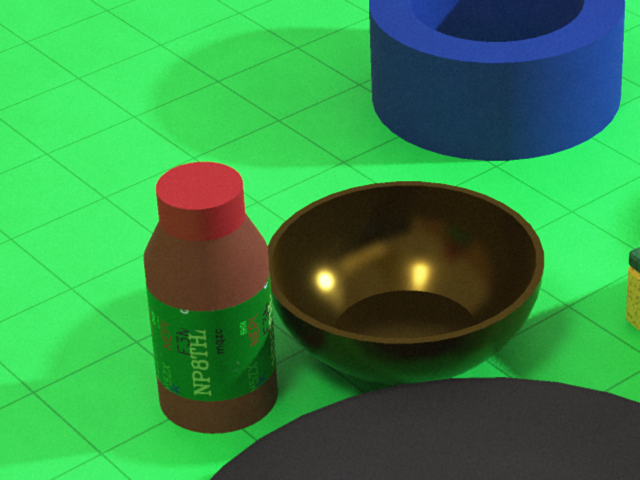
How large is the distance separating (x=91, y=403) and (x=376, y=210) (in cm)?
13.5

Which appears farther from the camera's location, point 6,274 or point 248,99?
point 248,99

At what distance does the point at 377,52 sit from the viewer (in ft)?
2.939

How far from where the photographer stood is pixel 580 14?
0.886m

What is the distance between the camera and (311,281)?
0.790 meters

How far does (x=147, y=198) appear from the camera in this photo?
87.1cm

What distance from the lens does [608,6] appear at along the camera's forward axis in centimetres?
89.1

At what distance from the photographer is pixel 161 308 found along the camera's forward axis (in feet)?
2.358

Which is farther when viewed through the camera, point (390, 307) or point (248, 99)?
point (248, 99)

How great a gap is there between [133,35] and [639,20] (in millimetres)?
240

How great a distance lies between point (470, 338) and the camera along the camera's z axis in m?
0.723

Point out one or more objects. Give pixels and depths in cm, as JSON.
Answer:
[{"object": "bowl", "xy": [405, 279], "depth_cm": 80.3}]

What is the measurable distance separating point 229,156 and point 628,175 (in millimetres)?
171

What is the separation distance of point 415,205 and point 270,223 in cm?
7.5

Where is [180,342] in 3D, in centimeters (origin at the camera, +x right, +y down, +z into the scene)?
(-4.9, 3.6, 72.2)

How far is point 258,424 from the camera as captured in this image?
746mm

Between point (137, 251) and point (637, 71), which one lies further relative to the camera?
point (637, 71)

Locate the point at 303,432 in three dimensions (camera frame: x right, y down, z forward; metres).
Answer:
(-0.006, 0.066, 0.707)
